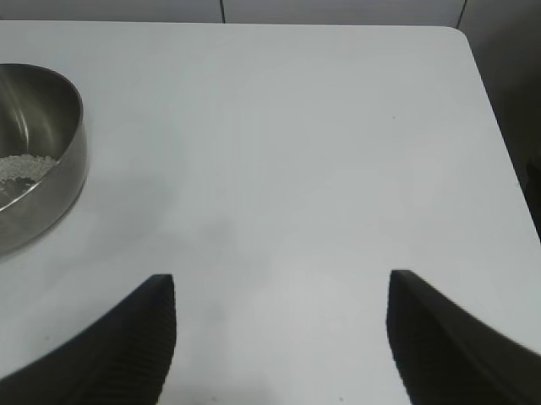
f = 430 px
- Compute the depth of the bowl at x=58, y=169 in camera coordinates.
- Approx. 35.5cm
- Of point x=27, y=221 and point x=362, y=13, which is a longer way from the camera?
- Point x=362, y=13
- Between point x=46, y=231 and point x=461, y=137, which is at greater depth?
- Point x=461, y=137
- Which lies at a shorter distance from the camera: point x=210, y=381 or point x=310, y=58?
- Point x=210, y=381
